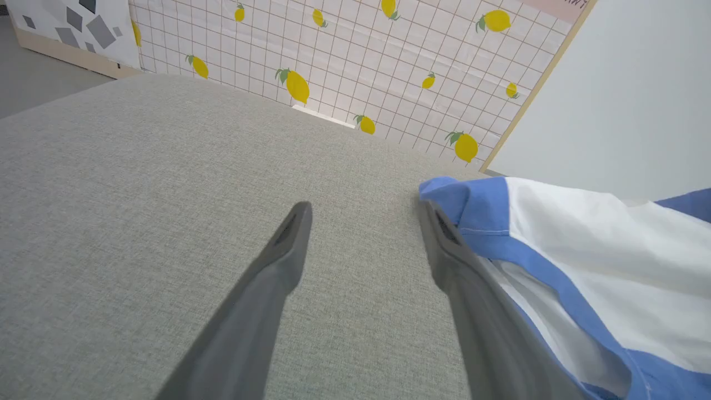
### How far away does the spot at (492,45) sit from the point where this was shot? A rough figure will do. Use a full sentence.
The camera is separated from the spot at (492,45) by 73 centimetres.

### Relative to the camera, is the spot at (636,157) nearer than the lemon-print grid wall at (360,55)? (yes/no)
no

### The spot at (625,113) — depth? A rough figure will do. Use a full sentence.
The camera is separated from the spot at (625,113) by 92 centimetres.

